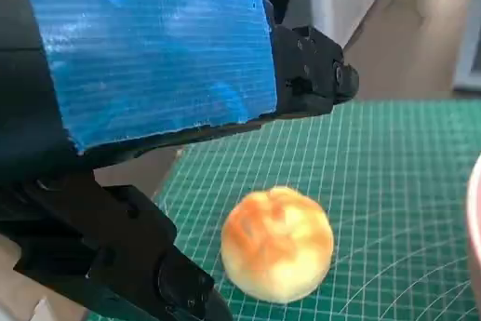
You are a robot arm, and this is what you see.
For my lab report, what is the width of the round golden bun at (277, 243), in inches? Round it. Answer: 3 in wide.
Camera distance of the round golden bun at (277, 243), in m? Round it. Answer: I'd estimate 0.22 m.
